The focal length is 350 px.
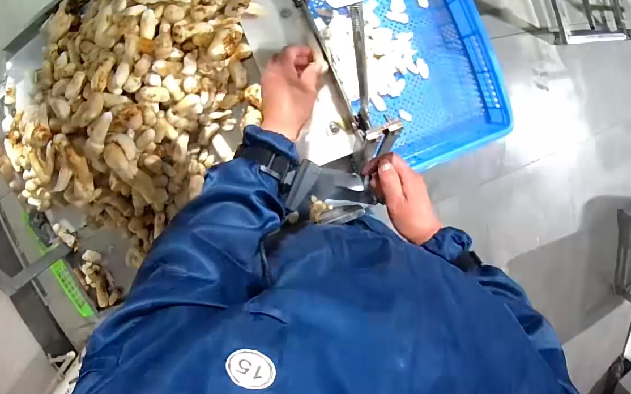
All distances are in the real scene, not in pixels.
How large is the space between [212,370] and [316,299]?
0.318ft

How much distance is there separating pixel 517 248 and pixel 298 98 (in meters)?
1.458

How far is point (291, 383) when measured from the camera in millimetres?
192

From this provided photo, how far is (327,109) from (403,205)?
19.6 cm

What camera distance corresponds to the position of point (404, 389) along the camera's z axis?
190 millimetres

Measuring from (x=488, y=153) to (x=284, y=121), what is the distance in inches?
47.89

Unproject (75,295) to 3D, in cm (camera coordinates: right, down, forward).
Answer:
(-62.3, 25.0, 72.3)

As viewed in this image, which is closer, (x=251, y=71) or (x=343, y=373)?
(x=343, y=373)

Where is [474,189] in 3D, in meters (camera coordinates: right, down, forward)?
(0.680, -0.040, 1.386)

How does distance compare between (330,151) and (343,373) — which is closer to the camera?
(343,373)

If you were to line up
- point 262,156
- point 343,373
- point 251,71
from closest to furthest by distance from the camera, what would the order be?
1. point 343,373
2. point 262,156
3. point 251,71

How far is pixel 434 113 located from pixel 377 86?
0.508 ft

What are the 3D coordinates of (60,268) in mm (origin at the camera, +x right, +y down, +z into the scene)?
(-651, 175, 703)

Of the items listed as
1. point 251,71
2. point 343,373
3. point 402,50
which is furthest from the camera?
point 402,50

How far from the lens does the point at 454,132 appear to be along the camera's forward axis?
79.6cm

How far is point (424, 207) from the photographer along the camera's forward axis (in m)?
0.434

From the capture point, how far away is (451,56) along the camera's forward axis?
750 mm

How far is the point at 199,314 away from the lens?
0.809 feet

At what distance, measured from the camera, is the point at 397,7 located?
0.726 meters

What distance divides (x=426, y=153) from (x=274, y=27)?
477 millimetres

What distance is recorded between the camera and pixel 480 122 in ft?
2.607

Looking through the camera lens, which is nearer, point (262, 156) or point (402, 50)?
point (262, 156)

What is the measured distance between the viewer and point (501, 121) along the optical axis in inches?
29.54
